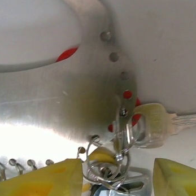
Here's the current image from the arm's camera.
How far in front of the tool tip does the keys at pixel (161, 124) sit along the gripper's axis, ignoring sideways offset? 24 mm
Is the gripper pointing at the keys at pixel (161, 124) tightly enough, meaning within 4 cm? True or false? true
